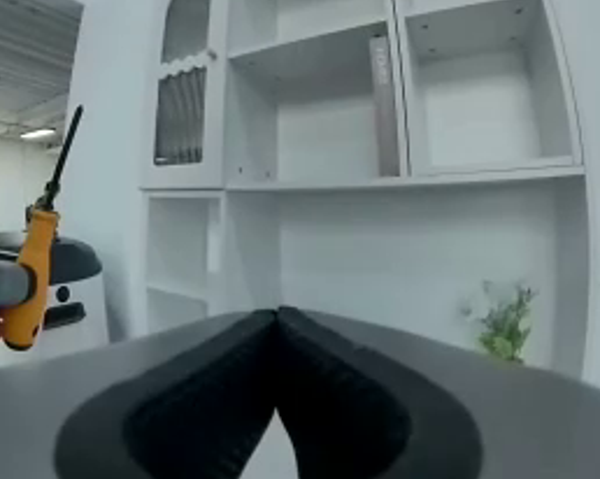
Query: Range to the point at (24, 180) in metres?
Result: 5.267
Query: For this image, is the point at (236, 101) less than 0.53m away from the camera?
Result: No
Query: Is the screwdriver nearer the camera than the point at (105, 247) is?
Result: Yes
